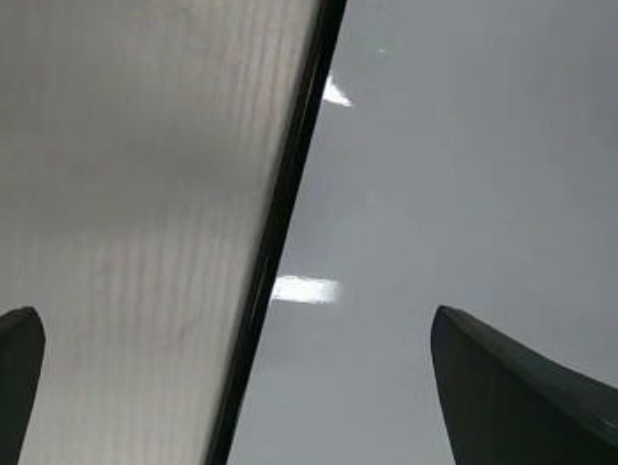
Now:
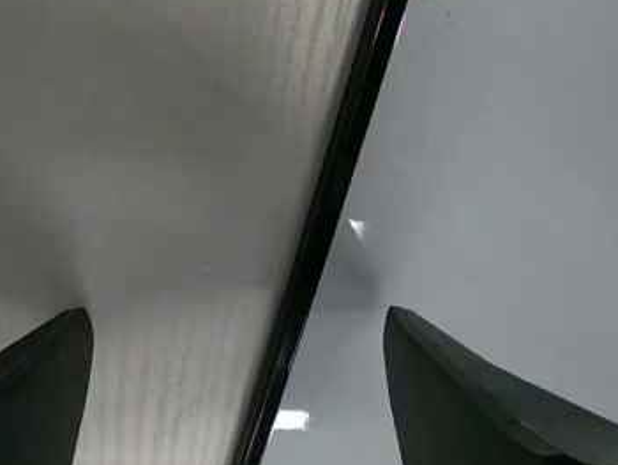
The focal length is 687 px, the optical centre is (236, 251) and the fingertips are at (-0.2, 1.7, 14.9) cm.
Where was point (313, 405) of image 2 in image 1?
[295, 331]
